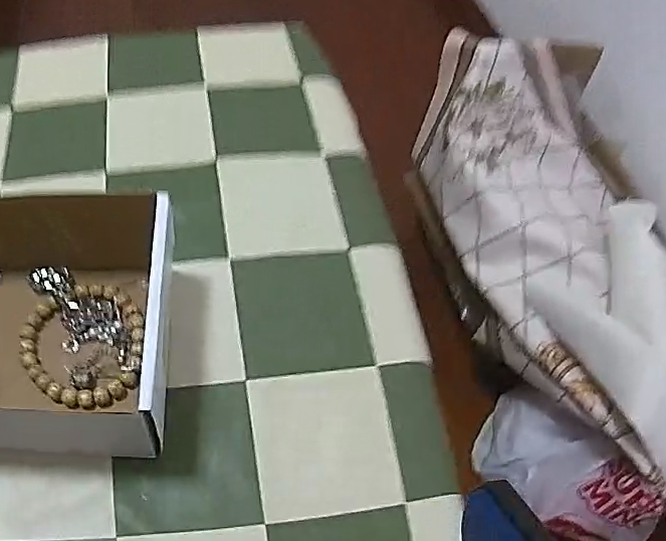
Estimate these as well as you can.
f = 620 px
Of the cardboard box seen at (10, 424) and pixel (171, 271), the one with the larger depth is pixel (171, 271).
